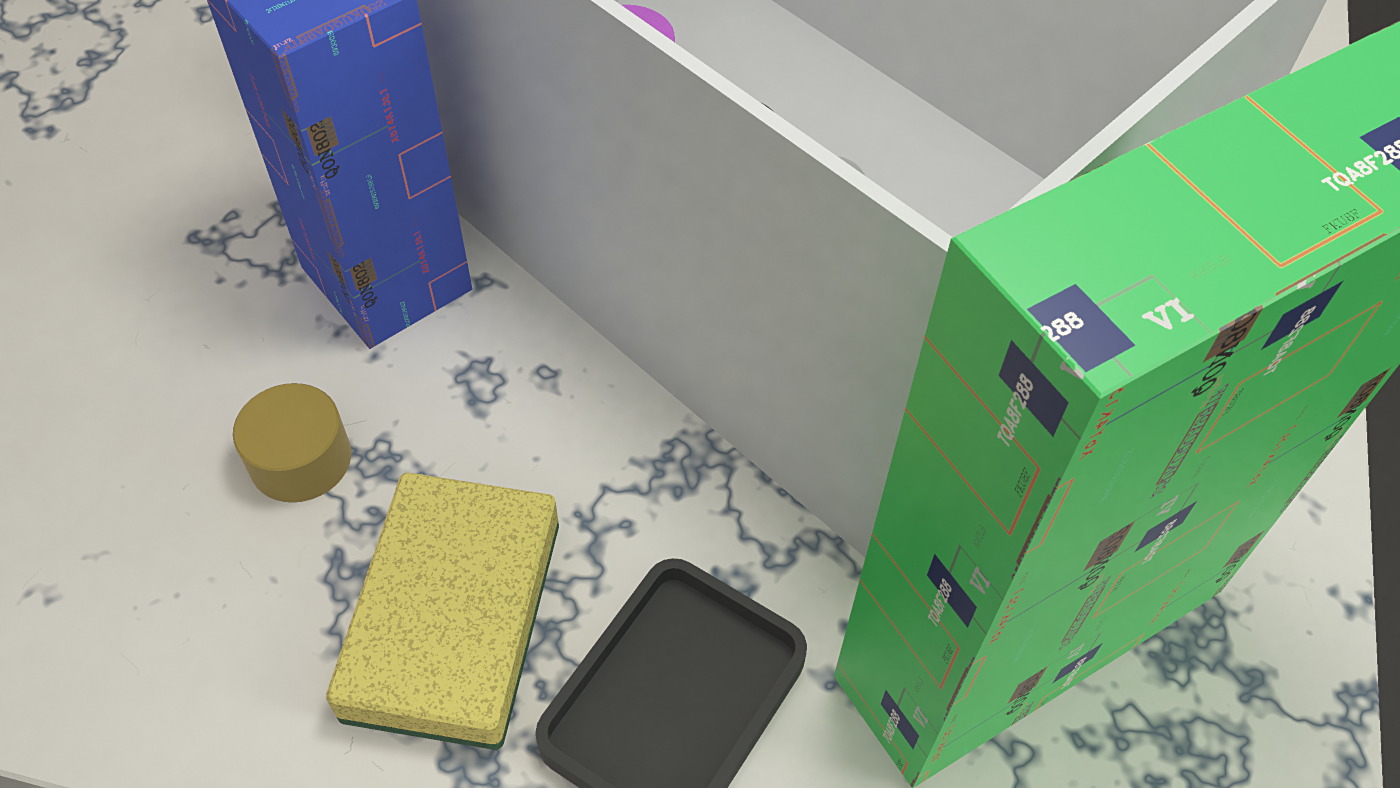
[request] What's the distance to the sponge seen at (446, 612) from the camera position, in inches? No need to be exact. Number only.
[reply] 23
[request] the depth at the tray seen at (673, 687), in inches? No need to be exact. Number only.
[reply] 23
[request] How far from the tray seen at (673, 687) is the cylinder seen at (292, 442), in inches? No need to be exact. Number only.
[reply] 8
[request] the depth at the cylinder seen at (292, 442), in inches? No need to be exact. Number only.
[reply] 24
[request] Does the camera see the surface at (490, 81) from a shorter distance than the surface at (878, 76)?
[reply] yes
[request] Distance from the sponge seen at (446, 612) to the surface at (368, 197), in inches? No need to be exact. Number only.
[reply] 8
[request] Which lies at a shorter distance from the camera: the surface at (669, 220) or the surface at (453, 130)?
[reply] surface at (669, 220)
